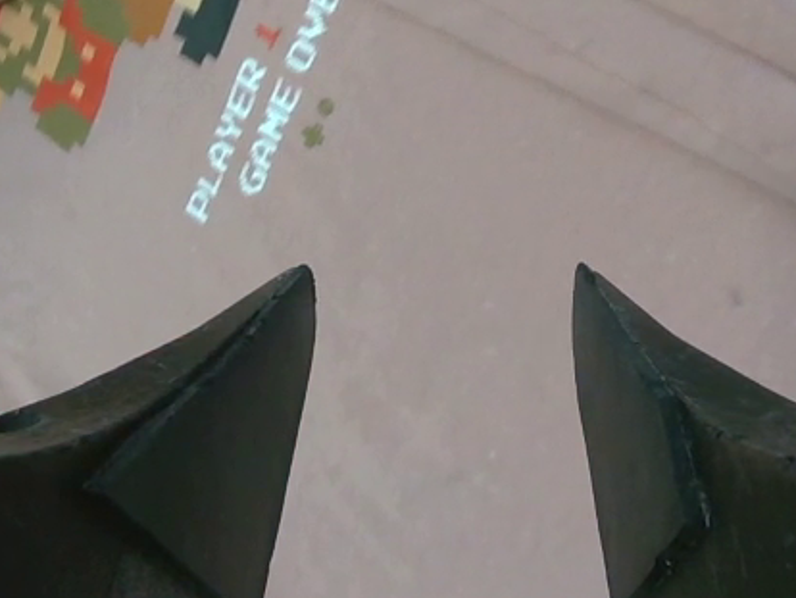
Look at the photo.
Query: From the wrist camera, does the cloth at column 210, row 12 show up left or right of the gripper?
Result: I'm going with left.
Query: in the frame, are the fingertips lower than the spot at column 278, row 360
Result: No.
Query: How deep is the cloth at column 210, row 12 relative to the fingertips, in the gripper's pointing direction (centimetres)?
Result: Roughly 20.4cm ahead of the tips.
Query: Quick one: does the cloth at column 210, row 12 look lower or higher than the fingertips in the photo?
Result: The cloth at column 210, row 12 is higher in the photo.
